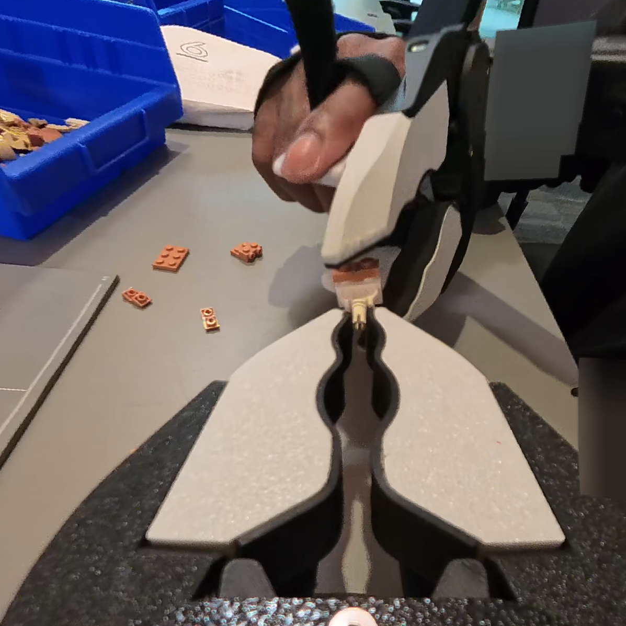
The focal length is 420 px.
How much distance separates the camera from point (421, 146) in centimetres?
15.5

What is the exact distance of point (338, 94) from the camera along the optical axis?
6.33 inches

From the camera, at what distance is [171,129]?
47.2 cm

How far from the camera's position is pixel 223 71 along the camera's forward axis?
0.487 metres

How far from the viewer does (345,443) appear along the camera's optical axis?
0.204 m

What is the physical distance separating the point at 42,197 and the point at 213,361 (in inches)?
6.23

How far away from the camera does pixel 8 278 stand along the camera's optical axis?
0.920 feet

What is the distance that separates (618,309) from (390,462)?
0.267 metres

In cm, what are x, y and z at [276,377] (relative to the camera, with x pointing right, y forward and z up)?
(-0.8, 9.7, -1.5)

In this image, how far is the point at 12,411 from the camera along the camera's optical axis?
0.209 meters

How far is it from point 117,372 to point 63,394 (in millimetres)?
26

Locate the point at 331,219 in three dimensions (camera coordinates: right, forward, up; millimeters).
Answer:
(7, 138, 29)

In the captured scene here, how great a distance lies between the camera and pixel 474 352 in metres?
0.255

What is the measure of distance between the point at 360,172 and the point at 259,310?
150 mm

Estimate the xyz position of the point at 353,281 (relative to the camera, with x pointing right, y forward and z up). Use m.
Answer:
(0.015, 0.144, 0.010)

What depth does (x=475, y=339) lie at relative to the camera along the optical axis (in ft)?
0.865
